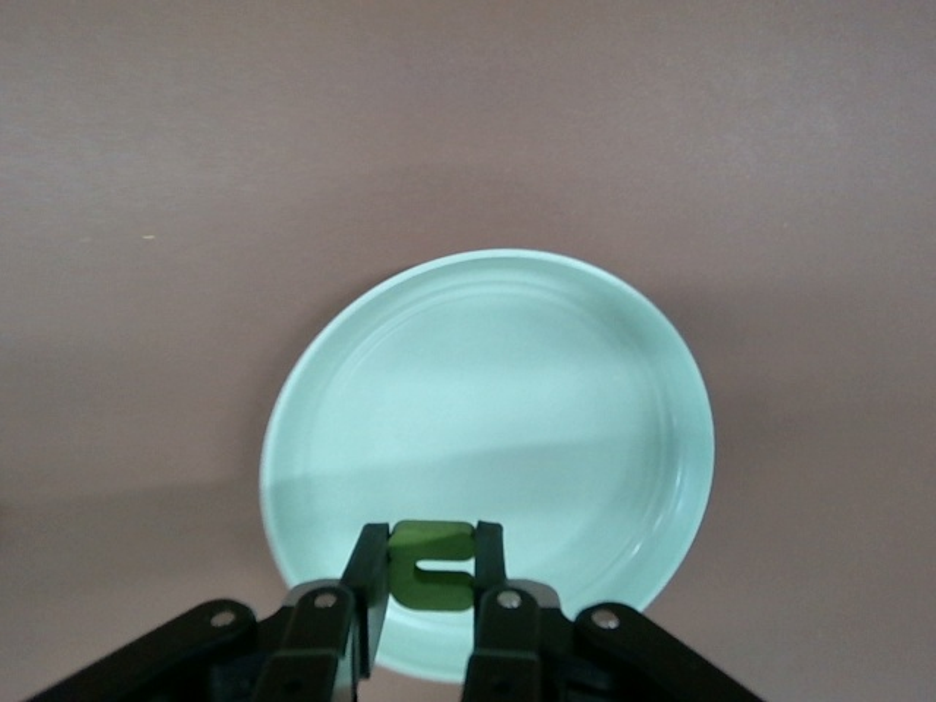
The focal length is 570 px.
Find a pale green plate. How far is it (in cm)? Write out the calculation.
Location: (512, 388)
Opposite edges: (277, 403), (713, 451)
Span in pixels = sqrt((713 - 277)^2 + (451 - 403)^2) = 439 px
Actual span: about 19.2 cm
Distance = focal length * actual span / span in pixels = 570 * 19.2 / 439 = 24.9 cm
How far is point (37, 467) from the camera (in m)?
0.237
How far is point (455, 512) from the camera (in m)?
0.265
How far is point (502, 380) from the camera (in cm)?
25.5
